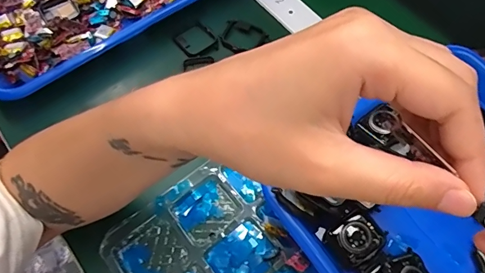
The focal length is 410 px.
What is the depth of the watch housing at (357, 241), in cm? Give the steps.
Edges: (334, 257), (375, 222)
Physical size ≈ 4.2 cm
Size in pixels = √((375 - 334)² + (257 - 222)²) = 54 px
Distance from the camera = focal length · physical size / size in pixels = 410 · 4.2 / 54 = 31.9 cm
